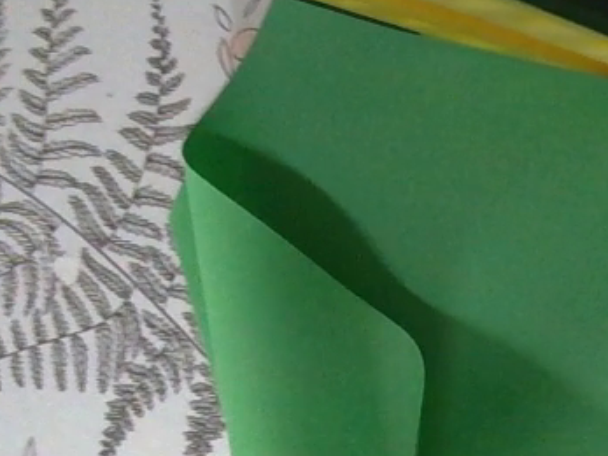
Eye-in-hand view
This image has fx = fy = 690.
* **more distant: the paper seen at (573, 265) or the spot at (176, 423):** the spot at (176, 423)
* **the spot at (347, 169) depth from viewpoint:** 11.5 cm
* **farther from camera (the spot at (596, 414) vs the spot at (272, 60)):** the spot at (272, 60)
* **depth to the spot at (346, 163):** 11.5 cm
* **the spot at (314, 179) camera distance:** 11.7 cm
